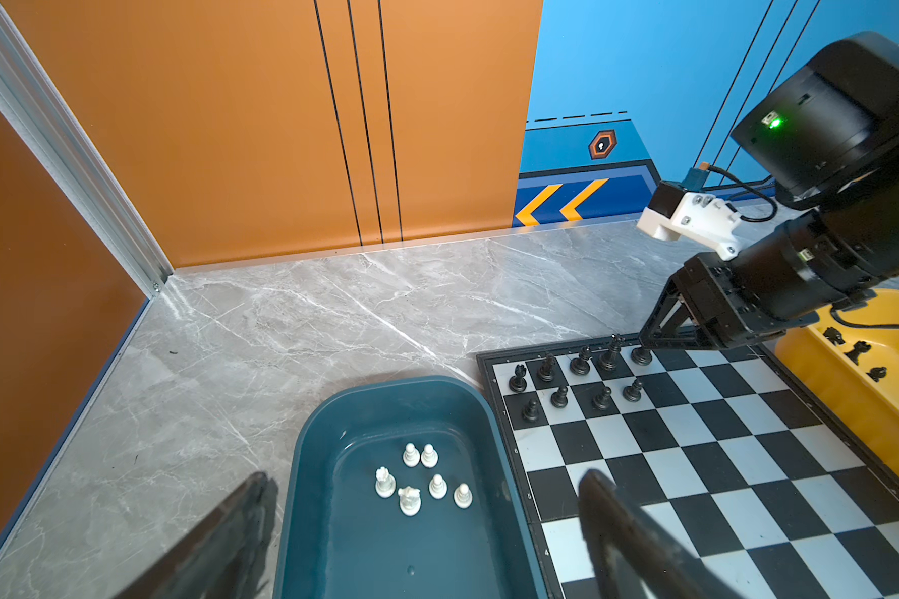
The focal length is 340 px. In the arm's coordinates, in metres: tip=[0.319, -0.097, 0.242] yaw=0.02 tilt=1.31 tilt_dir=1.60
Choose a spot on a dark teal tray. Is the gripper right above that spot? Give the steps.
Dark teal tray: at (300, 455)
Going straight down, the gripper lands: below the picture
Offset right in the picture ≈ -0.100 m
Offset up in the picture ≈ 0.087 m
Picture right, in the arm's axes = (cos(yaw), sin(yaw)) = (cos(0.02), sin(0.02)) = (1.000, 0.020)
Picture up, in the arm's axes = (-sin(yaw), cos(yaw)) = (-0.020, 1.000)
Move = offset right × picture right + offset up × picture up = -0.100 × (1.000, 0.020) + 0.087 × (-0.020, 1.000) = (-0.102, 0.085) m
New position = tip + move = (0.319, -0.097) + (-0.102, 0.085) = (0.217, -0.012) m
Distance to move = √((-0.102)² + 0.085²) = 0.133 m
Lined up (within 0.02 m)? 0.133 ≥ 0.02, so no
